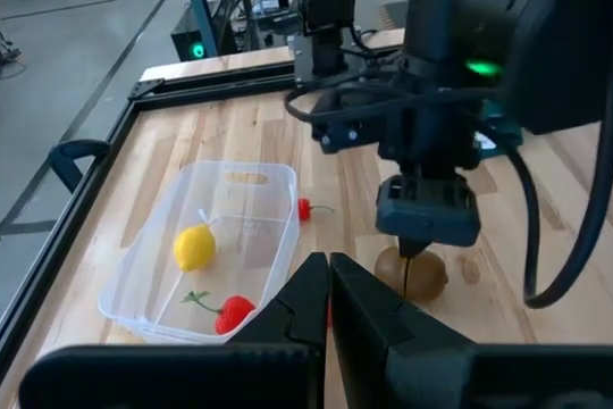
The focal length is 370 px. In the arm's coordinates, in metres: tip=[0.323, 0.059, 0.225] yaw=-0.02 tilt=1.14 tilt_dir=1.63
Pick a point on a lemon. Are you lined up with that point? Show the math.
Lemon: pixel (194, 245)
Going straight down, the gripper lands: below the picture
Gap right in the picture ≈ -0.167 m
Gap up in the picture ≈ 0.201 m
Picture right, in the arm's axes = (cos(yaw), sin(yaw)) = (cos(-0.02), sin(-0.02)) = (1.000, -0.020)
Picture up, in the arm's axes = (-sin(yaw), cos(yaw)) = (0.020, 1.000)
Move = gap right × picture right + gap up × picture up = -0.167 × (1.000, -0.020) + 0.201 × (0.020, 1.000) = (-0.163, 0.204) m
Target = tip + move = (0.323, 0.059) + (-0.163, 0.204) = (0.160, 0.263) m
Distance to move = √((-0.163)² + 0.204²) = 0.261 m
Lined up (within 0.02 m)? 0.261 ≥ 0.02, so no
